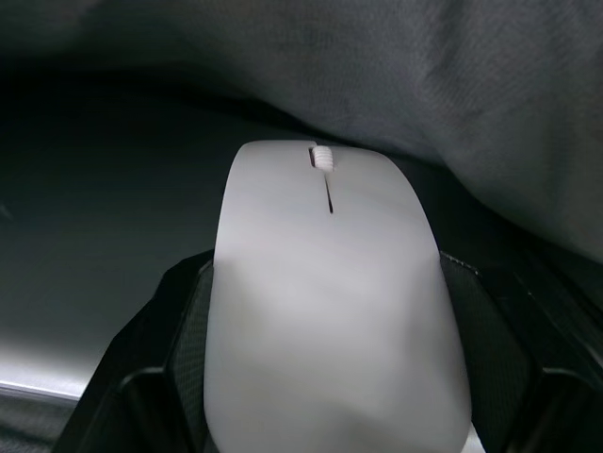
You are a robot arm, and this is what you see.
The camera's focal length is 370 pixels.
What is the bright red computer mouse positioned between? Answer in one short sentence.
The mouse is white, not red, and it is between the gripper's two dark fingers.
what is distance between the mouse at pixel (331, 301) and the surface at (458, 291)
2.8 cm
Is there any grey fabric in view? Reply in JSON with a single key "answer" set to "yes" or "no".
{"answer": "yes"}
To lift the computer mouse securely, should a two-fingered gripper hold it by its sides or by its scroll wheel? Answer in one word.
Sides
